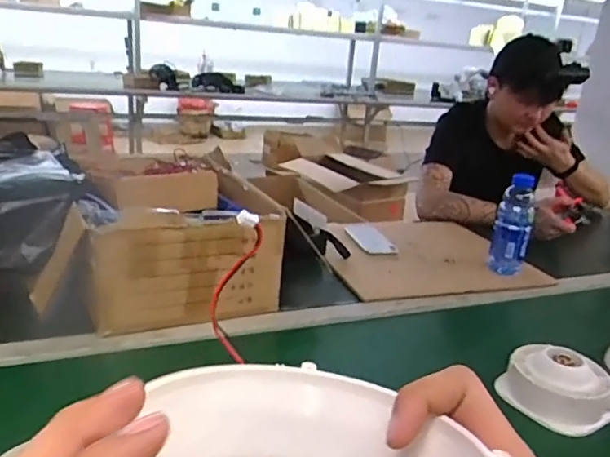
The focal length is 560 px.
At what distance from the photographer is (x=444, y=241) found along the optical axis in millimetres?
1376

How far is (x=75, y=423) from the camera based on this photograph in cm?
16.4

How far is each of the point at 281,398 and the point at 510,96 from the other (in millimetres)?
1394

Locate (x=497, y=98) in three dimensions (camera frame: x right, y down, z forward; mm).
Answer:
(519, -350, 1496)

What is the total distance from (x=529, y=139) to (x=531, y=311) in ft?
1.497

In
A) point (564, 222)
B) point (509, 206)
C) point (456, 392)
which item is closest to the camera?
point (456, 392)

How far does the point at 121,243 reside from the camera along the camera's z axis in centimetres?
76.8

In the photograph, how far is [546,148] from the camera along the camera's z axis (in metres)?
1.496

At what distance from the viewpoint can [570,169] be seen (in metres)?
1.504

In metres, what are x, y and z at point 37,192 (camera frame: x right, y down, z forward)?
(-0.386, -0.052, 0.803)

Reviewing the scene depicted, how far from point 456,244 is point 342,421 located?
1177mm

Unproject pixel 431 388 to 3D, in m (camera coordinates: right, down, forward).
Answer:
(0.052, 0.065, 0.226)

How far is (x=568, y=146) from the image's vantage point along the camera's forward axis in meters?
1.504

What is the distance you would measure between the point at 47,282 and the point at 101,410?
68.0cm

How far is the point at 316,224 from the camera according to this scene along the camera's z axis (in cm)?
118.4

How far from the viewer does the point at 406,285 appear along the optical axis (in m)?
1.274

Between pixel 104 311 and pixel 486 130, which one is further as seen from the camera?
pixel 486 130

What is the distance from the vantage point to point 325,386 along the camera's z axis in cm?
24.8

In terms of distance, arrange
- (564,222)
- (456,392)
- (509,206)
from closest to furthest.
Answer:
(456,392) < (509,206) < (564,222)

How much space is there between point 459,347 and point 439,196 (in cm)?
44.1

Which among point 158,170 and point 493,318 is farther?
point 493,318

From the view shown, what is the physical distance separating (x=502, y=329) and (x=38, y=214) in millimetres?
1223

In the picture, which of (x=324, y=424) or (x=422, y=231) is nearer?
(x=324, y=424)
